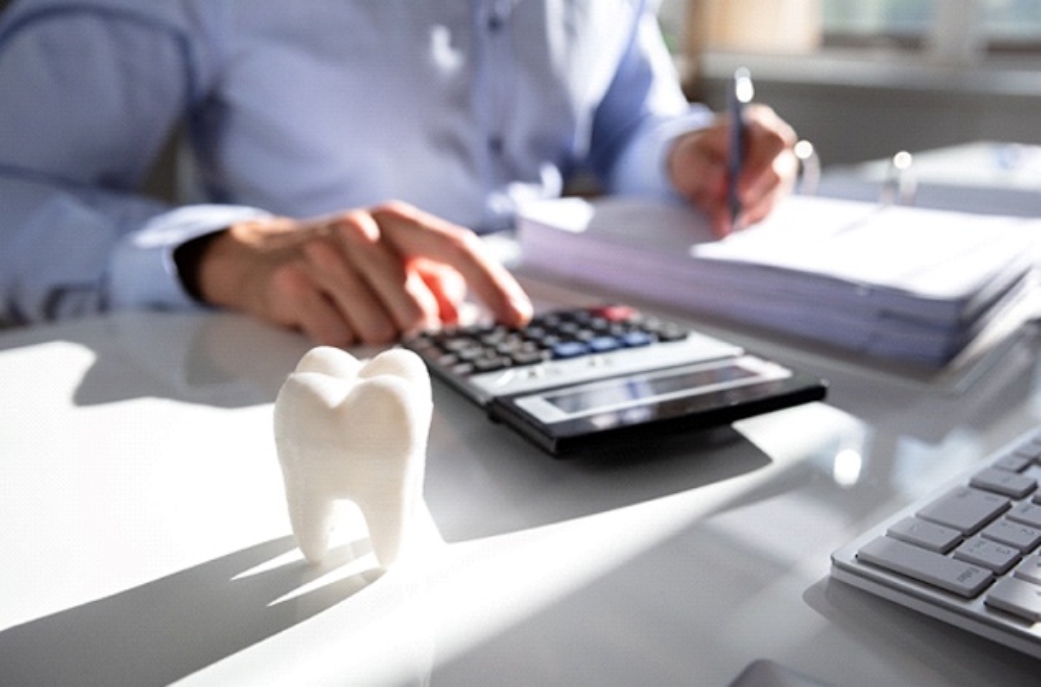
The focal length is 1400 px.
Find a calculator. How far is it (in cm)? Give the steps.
Location: (606, 378)
Opposite edges: (404, 345), (825, 391)
Size in the image = sqrt((825 - 404)^2 + (391 - 345)^2) = 424 px
True size ≈ 14.1 cm
Depth = focal length * true size / size in the image = 1400 * 14.1 / 424 = 46.6 cm
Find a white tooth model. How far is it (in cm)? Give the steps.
Location: (354, 446)
Opposite edges: (354, 358), (379, 563)
Size in the image = sqrt((379 - 354)^2 + (563 - 358)^2) = 207 px
True size ≈ 5.2 cm
Depth = focal length * true size / size in the image = 1400 * 5.2 / 207 = 35.2 cm
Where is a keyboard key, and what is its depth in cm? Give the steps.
Location: (925, 566)
Opposite edges: (861, 548), (988, 583)
Size in the image = sqrt((988 - 861)^2 + (583 - 548)^2) = 132 px
True size ≈ 3.4 cm
Depth = focal length * true size / size in the image = 1400 * 3.4 / 132 = 36.1 cm
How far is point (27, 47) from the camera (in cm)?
66.8
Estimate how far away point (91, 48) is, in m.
0.679
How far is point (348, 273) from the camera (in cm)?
54.4
